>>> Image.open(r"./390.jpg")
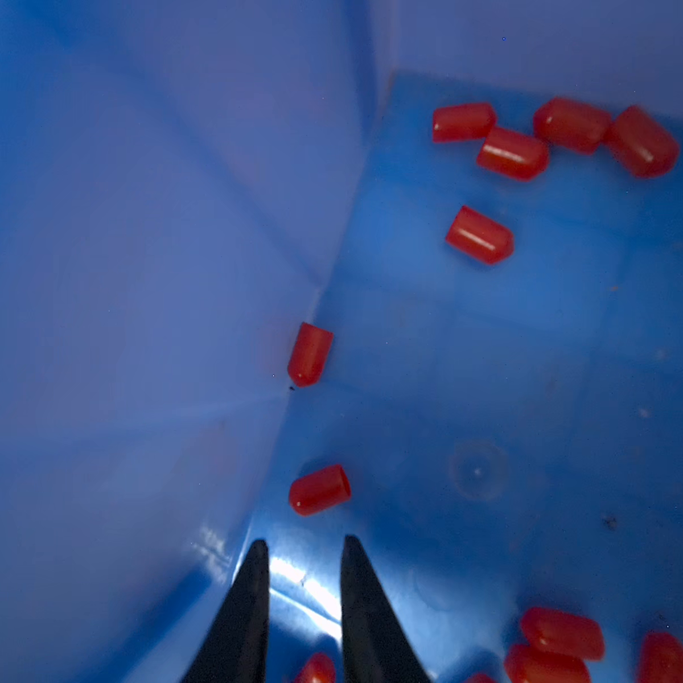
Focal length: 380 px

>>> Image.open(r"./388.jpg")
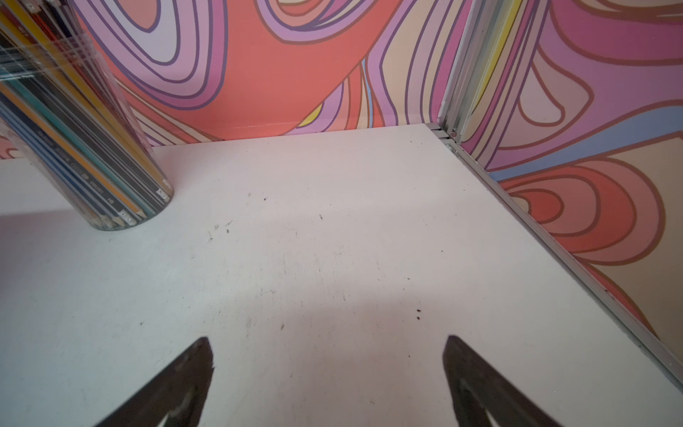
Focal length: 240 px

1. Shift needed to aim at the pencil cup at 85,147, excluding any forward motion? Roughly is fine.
21 centimeters left, then 4 centimeters up.
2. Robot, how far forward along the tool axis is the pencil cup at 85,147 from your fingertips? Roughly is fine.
Approx. 14 centimeters.
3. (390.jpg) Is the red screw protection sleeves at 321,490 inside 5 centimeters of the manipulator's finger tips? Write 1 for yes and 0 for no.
1
